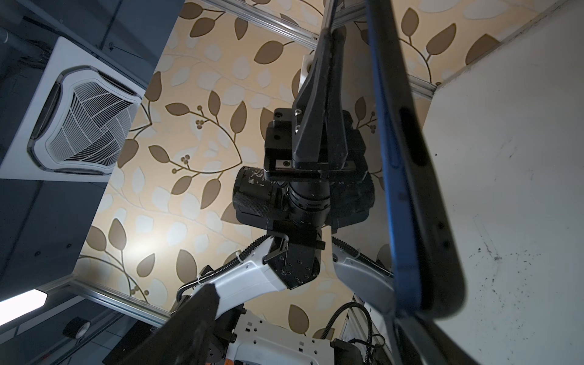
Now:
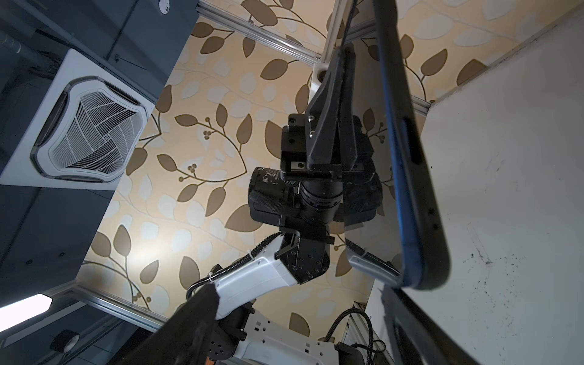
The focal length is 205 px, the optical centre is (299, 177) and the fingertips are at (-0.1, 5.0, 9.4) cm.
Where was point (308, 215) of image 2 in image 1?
[298, 218]
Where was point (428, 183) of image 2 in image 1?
[435, 187]
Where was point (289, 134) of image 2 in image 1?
[274, 130]
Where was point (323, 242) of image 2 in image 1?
[313, 247]
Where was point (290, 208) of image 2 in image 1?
[277, 211]
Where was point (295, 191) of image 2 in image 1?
[283, 192]
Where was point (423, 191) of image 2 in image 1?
[430, 199]
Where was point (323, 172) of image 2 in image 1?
[311, 171]
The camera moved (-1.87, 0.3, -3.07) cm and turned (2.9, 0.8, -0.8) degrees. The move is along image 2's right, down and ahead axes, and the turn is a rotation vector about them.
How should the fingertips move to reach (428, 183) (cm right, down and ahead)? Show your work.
In image 1: (435, 187)
Lens distortion: small
With the camera's turn undone = (435, 187) rotated by (-2.9, -0.8, 0.8) degrees = (431, 199)
Shift in y = 199 - 183 = 16 px
Pixels from centre = 199 - 177 = 22 px
Depth = (focal length * move down - pixels from centre * move ahead) / shift = (205 * 0.3 - 22 * (-3.07)) / 16 = (61.5 - (-67.54)) / 16 = 129.04 / 16 = 8.1 cm
Right of the camera = (x - centre x) * depth / focal length = (428 - 299) * 8.1 / 205 = 5.1 cm
Down from the camera = (y - centre y) * depth / focal length = (183 - 177) * 8.1 / 205 = 0.2 cm
From the fingertips = (right, down, depth) - fingertips = (5.1, 0.2, 8.1) - (-0.1, 5.0, 9.4) = (5.2, -4.8, -1.3) cm
Would the fingertips close on that exact spot? no
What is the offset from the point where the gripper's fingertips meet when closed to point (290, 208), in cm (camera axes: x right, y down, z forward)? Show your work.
In image 1: (277, 211)
Lens distortion: small
With the camera's turn undone = (277, 211) rotated by (-2.9, -0.8, 0.8) degrees = (273, 221)
Shift in x = 273 - 290 = -17 px
Pixels from centre = 273 - 299 = -26 px
Depth = (focal length * move right - pixels from centre * move ahead) / shift = (205 * (-1.87) - (-26) * (-3.07)) / (-17) = (-383.35 - 79.82) / (-17) = -463.17 / (-17) = 27.2 cm
Right of the camera: about -1.2 cm
Down from the camera: about 3.8 cm
From the fingertips = (right, down, depth) - fingertips = (-1.2, 3.8, 27.2) - (-0.1, 5.0, 9.4) = (-1.1, -1.2, 17.8) cm
Would the fingertips close on that exact spot? no
